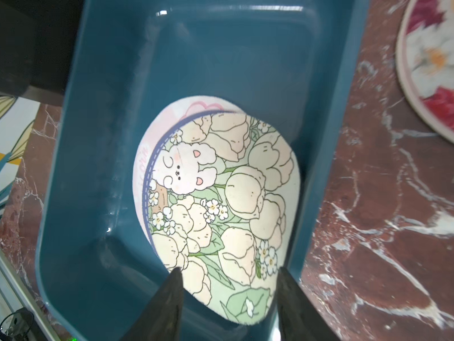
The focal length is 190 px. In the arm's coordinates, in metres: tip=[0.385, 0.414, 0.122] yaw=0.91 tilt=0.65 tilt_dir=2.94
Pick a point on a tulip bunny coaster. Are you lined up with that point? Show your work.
Tulip bunny coaster: at (216, 195)
Spot straight below the gripper: (255, 242)
Error right in the picture ≈ -0.041 m
Error up in the picture ≈ 0.034 m
Picture right, in the arm's axes = (cos(yaw), sin(yaw)) = (cos(0.91), sin(0.91)) = (0.614, 0.790)
Picture up, in the arm's axes = (-sin(yaw), cos(yaw)) = (-0.790, 0.614)
Move = error right × picture right + error up × picture up = -0.041 × (0.614, 0.790) + 0.034 × (-0.790, 0.614) = (-0.052, -0.012) m
Target = tip + move = (0.385, 0.414) + (-0.052, -0.012) = (0.333, 0.402) m
Length of the move = √((-0.052)² + (-0.012)²) = 0.053 m
Lined up (within 0.02 m)? 0.053 ≥ 0.02, so no
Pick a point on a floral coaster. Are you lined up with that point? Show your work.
Floral coaster: at (451, 39)
Spot straight below the gripper: (255, 242)
Error right in the picture ≈ 0.149 m
Error up in the picture ≈ 0.147 m
Picture right, in the arm's axes = (cos(yaw), sin(yaw)) = (cos(0.91), sin(0.91)) = (0.614, 0.790)
Picture up, in the arm's axes = (-sin(yaw), cos(yaw)) = (-0.790, 0.614)
Move = error right × picture right + error up × picture up = 0.149 × (0.614, 0.790) + 0.147 × (-0.790, 0.614) = (-0.025, 0.208) m
Target = tip + move = (0.385, 0.414) + (-0.025, 0.208) = (0.360, 0.622) m
Length of the move = √((-0.025)² + 0.208²) = 0.209 m
Lined up (within 0.02 m)? 0.209 ≥ 0.02, so no
